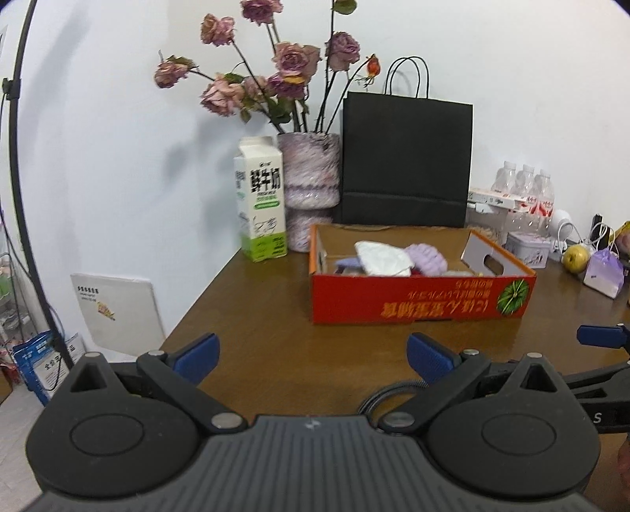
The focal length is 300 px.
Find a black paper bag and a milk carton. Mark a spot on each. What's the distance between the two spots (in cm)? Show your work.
Black paper bag: pixel (405, 167), depth ≈ 52.3 cm
Milk carton: pixel (259, 158), depth ≈ 49.3 cm
Gap across the image ≈ 27.2 cm
Depth gap = 52.3 - 49.3 = 3.0 cm
Distance = √(gap across the image² + depth gap²) = √(27.2² + 3.0²) = 27.4 cm
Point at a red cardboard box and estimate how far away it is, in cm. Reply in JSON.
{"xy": [499, 292], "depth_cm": 34.2}
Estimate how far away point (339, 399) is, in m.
0.253
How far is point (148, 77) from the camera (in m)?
0.574
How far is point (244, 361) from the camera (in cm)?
30.1
